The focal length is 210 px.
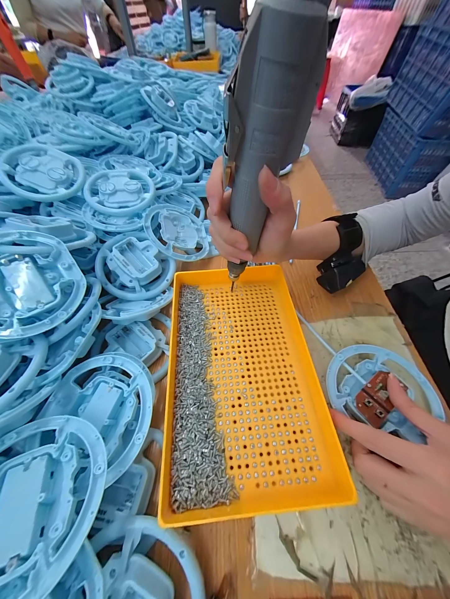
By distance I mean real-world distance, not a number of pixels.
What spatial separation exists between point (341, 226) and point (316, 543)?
1.027 ft

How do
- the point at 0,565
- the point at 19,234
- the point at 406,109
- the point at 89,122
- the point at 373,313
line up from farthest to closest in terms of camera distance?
the point at 406,109, the point at 89,122, the point at 373,313, the point at 19,234, the point at 0,565

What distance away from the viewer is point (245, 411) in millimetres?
210

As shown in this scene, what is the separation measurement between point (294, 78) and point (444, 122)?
2.314m

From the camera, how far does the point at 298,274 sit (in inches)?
12.97

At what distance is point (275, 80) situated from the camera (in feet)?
0.336

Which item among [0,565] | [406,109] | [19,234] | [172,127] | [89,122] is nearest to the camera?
[0,565]

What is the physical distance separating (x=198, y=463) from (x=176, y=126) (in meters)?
0.657

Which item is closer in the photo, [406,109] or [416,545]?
[416,545]

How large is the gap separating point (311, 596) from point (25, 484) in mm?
223

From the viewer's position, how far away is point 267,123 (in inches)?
4.61

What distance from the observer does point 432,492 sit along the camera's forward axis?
0.476ft

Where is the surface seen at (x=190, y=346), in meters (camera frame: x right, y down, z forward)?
(-0.041, 0.056, 0.244)

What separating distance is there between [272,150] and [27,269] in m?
0.249

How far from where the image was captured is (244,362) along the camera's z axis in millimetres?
238

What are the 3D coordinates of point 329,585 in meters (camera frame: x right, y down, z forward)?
(0.078, 0.214, 0.154)

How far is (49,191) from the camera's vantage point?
304 millimetres

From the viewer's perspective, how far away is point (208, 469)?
0.181m

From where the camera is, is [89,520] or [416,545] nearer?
[89,520]

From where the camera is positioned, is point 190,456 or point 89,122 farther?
point 89,122

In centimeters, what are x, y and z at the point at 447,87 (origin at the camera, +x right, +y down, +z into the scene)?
(145.1, -138.0, 134.2)

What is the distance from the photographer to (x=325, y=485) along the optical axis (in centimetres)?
17.5

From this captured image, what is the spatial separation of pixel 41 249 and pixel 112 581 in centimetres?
27.5
